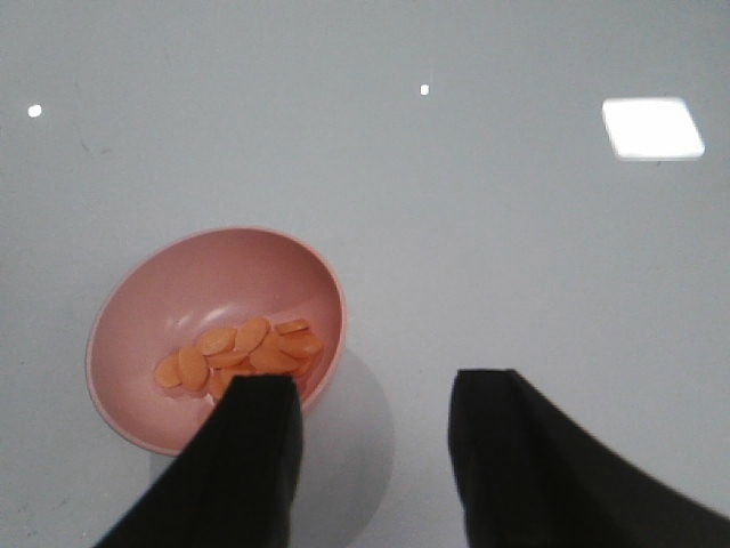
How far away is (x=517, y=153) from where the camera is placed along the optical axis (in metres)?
0.44

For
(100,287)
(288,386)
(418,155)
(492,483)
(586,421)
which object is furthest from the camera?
(418,155)

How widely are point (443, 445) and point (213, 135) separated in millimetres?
318

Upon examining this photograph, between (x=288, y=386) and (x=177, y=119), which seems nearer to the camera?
(x=288, y=386)

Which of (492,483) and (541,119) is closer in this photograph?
(492,483)

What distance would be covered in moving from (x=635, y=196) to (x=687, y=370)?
136 millimetres

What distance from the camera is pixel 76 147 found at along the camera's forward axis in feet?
1.58

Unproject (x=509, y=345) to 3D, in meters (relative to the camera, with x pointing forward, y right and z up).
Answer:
(0.344, 0.090, -0.052)

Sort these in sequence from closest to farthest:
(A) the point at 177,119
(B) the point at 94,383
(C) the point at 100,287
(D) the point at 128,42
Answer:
(B) the point at 94,383, (C) the point at 100,287, (A) the point at 177,119, (D) the point at 128,42

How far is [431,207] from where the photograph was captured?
0.42 metres

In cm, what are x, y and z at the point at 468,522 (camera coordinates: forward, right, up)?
(9.2, 1.7, -4.2)

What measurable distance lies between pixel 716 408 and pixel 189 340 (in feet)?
1.00

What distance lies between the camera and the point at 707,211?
1.305 ft

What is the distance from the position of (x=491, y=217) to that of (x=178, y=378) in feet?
0.78

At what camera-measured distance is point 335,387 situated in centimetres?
33.4

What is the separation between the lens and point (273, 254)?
0.34m

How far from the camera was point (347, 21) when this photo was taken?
0.57 meters

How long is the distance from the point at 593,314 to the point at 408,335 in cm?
11.6

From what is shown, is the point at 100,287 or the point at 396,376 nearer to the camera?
the point at 396,376

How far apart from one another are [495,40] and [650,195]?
220 millimetres

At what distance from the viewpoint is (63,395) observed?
34.4cm

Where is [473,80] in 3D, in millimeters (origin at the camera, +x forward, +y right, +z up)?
(501, 99, 160)

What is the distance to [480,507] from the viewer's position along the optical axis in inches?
3.27
